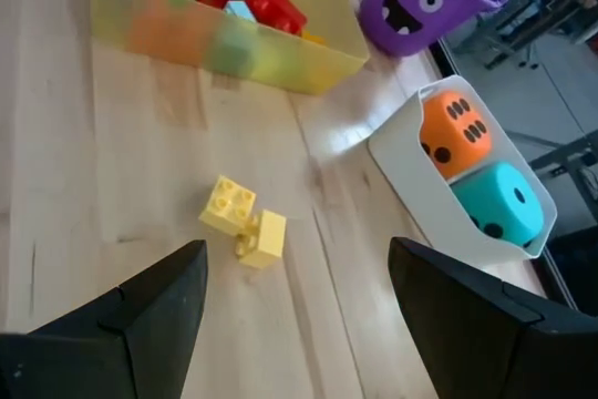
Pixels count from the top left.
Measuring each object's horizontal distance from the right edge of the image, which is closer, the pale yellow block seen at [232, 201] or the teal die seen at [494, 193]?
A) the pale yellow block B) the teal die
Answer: B
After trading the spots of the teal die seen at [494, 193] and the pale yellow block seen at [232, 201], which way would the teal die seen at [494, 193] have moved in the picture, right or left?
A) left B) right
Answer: A
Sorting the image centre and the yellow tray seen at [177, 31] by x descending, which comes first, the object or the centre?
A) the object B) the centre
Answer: B
